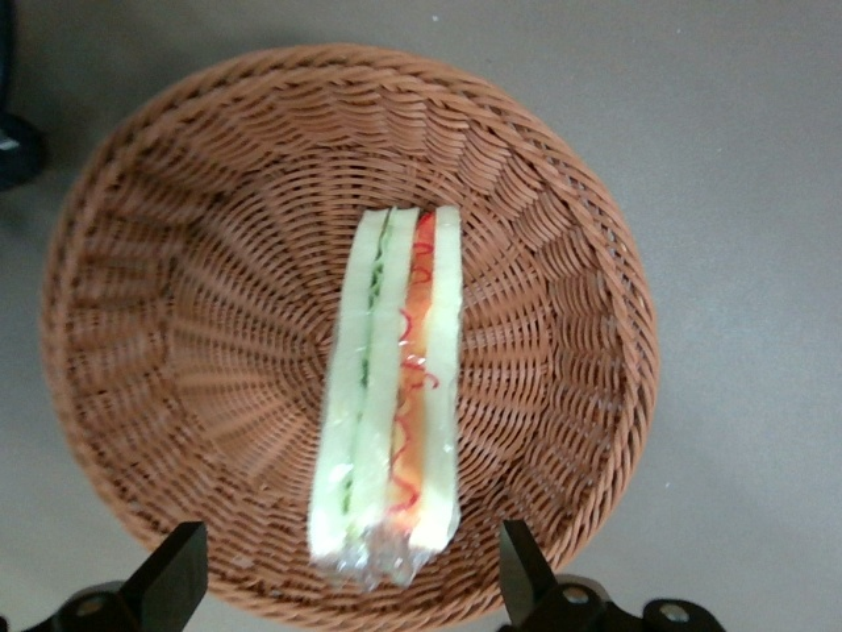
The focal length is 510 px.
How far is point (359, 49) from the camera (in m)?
0.202
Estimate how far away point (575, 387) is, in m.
0.261
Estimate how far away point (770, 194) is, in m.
0.259
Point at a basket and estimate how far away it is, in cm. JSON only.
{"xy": [208, 223], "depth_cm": 26.6}
